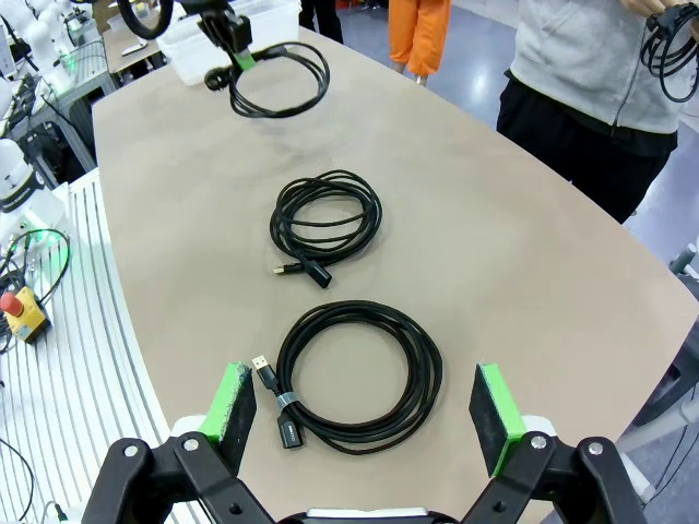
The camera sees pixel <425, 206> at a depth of 49.6cm.
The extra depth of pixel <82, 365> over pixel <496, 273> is 13.0cm.
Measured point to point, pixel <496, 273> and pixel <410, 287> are 10.2cm apart.
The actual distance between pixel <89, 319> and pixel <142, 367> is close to 17.7cm.
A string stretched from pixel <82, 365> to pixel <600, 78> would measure 100.5cm.
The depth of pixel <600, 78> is 51.6cm.
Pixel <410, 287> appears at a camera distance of 42.9cm.
